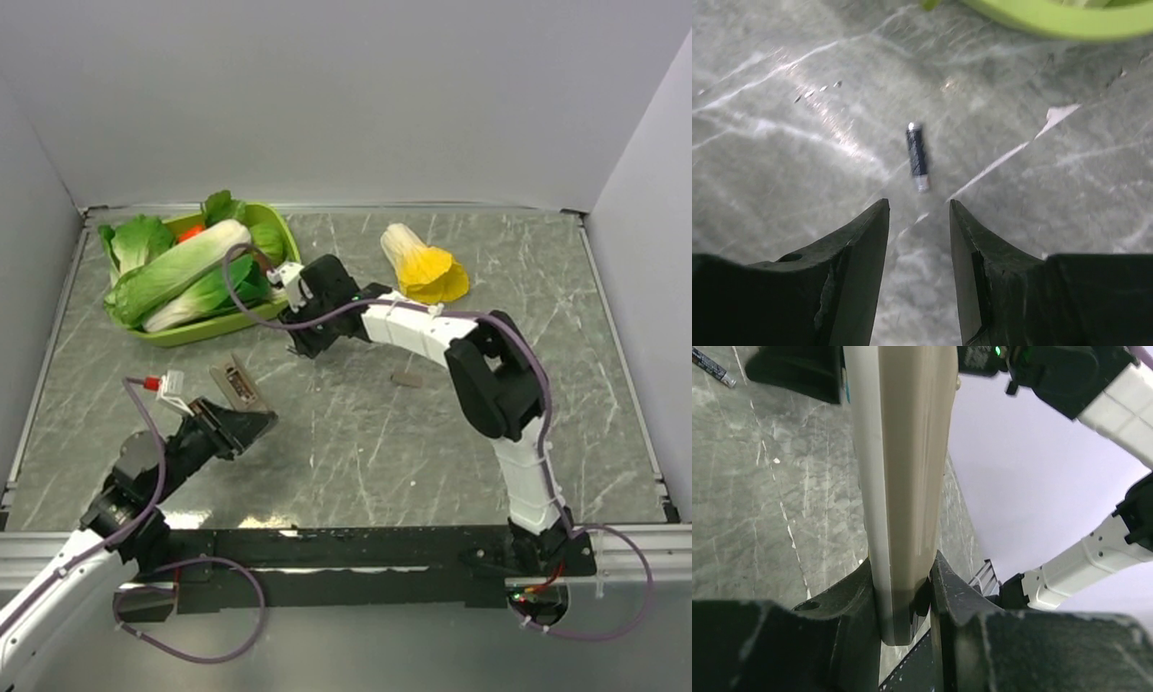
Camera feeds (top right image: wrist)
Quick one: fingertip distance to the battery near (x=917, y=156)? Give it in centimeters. 4
